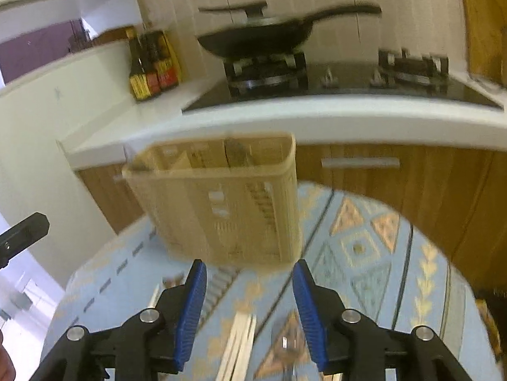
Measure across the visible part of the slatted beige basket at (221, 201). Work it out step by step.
Real size ≈ 15.7 cm
Edge pixels: (208, 138), (215, 264)
Size in the image = sqrt((215 - 208)^2 + (264 - 138)^2) = 126 px
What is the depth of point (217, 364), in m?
0.23
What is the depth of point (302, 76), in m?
0.58
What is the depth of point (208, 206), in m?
0.25
